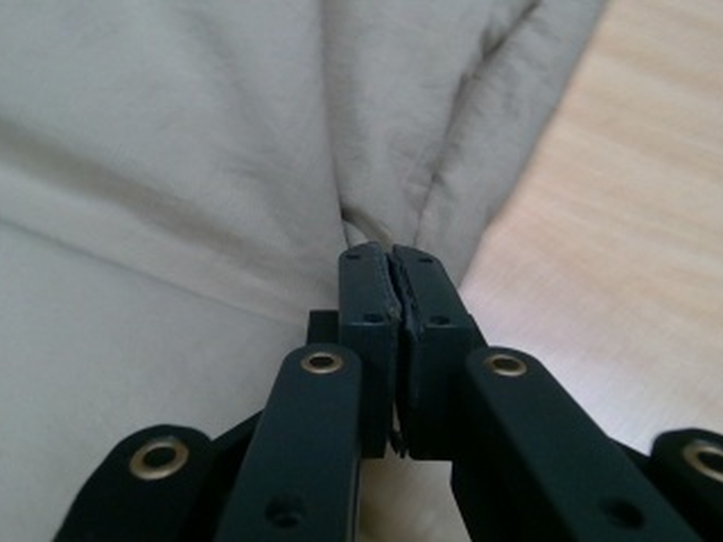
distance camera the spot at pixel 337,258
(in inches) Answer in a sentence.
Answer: The spot at pixel 337,258 is at a depth of 4.1 in.
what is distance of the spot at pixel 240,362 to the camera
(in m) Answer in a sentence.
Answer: The spot at pixel 240,362 lies at roughly 0.094 m from the camera.
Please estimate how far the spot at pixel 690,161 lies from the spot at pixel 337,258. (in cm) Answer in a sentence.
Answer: The distance separating the spot at pixel 690,161 and the spot at pixel 337,258 is roughly 11.1 cm.
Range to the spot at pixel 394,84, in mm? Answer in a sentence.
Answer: In this image, the depth of the spot at pixel 394,84 is roughly 139 mm.
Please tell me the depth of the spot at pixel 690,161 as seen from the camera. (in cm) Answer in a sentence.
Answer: From the lens, the spot at pixel 690,161 is about 14.4 cm away.
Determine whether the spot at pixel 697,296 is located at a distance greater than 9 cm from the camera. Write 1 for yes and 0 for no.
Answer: 1
